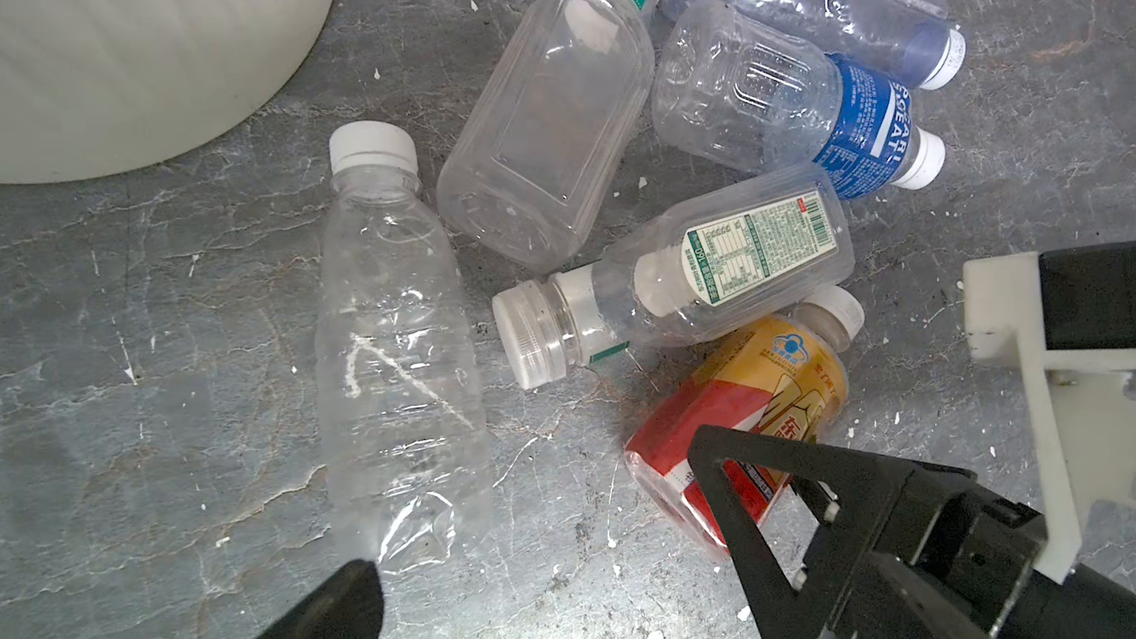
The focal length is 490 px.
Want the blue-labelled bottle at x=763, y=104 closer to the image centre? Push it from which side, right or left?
Right.
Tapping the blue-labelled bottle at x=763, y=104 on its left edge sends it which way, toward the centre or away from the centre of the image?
Away from the centre.
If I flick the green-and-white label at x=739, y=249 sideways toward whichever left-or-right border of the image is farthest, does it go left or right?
Left.
